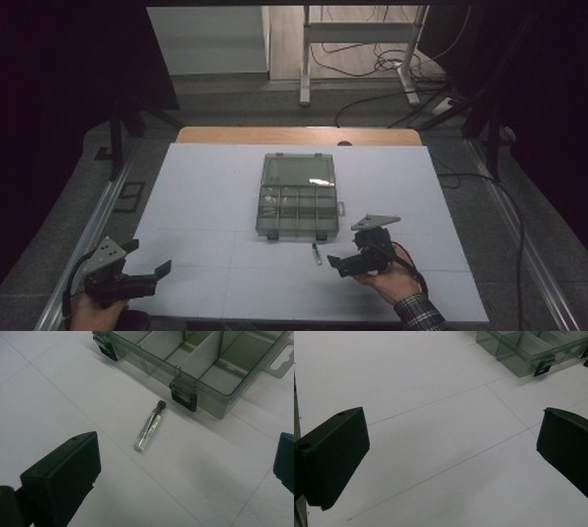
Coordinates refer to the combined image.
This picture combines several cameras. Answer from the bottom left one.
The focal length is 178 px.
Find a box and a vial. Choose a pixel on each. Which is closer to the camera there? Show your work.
Box: at (192, 355), depth ≈ 14.9 cm
Vial: at (149, 426), depth ≈ 17.1 cm
Depths: 14.9 < 17.1
Closer to the camera: box
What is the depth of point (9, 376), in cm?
23.2
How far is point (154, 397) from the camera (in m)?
0.188
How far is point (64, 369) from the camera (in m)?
0.224
